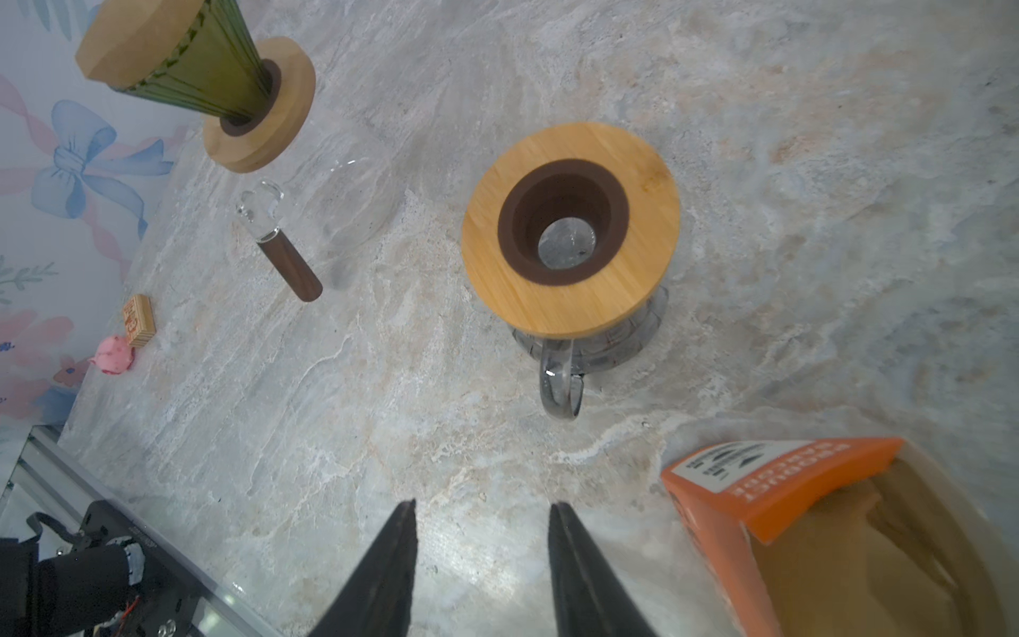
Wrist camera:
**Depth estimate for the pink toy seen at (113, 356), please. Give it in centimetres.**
42.7

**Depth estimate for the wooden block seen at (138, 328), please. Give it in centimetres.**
43.5

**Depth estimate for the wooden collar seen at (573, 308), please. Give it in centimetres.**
15.5

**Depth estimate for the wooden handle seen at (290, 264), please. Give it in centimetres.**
28.9

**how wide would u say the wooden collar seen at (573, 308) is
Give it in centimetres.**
9.9

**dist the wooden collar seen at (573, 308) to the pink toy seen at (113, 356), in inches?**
21.9

